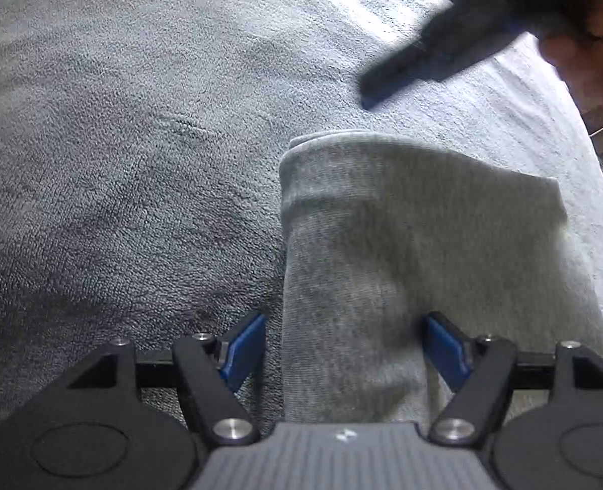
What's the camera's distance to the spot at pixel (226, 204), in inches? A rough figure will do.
7 inches

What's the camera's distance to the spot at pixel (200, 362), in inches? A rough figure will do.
4 inches

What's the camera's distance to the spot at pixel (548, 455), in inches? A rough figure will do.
2 inches

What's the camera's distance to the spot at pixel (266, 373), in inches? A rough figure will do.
6 inches

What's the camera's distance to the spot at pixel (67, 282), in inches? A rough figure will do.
5 inches

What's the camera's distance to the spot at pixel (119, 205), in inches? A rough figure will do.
6 inches

